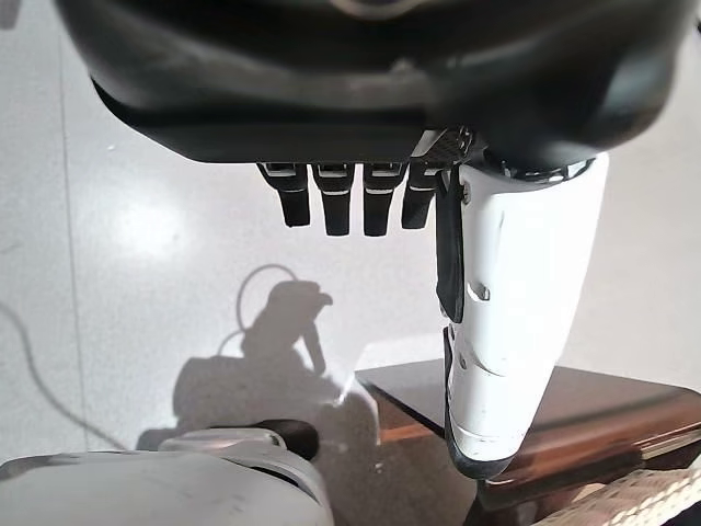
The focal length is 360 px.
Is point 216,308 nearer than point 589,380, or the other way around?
point 589,380

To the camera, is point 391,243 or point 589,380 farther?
point 391,243

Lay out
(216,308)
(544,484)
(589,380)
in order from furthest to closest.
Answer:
(216,308) > (589,380) > (544,484)

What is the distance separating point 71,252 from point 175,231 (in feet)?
0.496

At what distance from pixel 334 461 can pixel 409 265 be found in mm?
350

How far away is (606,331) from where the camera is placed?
71.0cm

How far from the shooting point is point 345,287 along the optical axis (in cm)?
63.3

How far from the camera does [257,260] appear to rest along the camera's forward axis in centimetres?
61.3

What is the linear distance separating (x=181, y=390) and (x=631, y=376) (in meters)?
0.823

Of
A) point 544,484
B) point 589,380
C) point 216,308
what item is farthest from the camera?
point 216,308

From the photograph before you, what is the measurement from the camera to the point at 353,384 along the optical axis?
58.6 cm

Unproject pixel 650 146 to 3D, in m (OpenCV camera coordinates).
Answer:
(0.709, -0.268, 0.849)

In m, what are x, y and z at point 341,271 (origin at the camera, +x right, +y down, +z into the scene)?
(-0.030, 0.026, 0.641)

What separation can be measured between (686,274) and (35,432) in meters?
1.226

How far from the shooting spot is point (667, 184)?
83.1cm

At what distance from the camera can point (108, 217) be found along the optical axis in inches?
22.86

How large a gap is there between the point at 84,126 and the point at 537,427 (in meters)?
0.793

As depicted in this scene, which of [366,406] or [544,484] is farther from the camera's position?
[366,406]

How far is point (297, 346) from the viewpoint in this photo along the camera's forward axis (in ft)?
1.920

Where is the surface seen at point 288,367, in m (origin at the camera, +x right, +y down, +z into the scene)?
(-0.112, 0.179, 0.573)

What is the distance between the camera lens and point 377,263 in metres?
0.659

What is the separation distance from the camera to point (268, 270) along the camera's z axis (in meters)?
0.613

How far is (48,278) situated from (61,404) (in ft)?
0.614
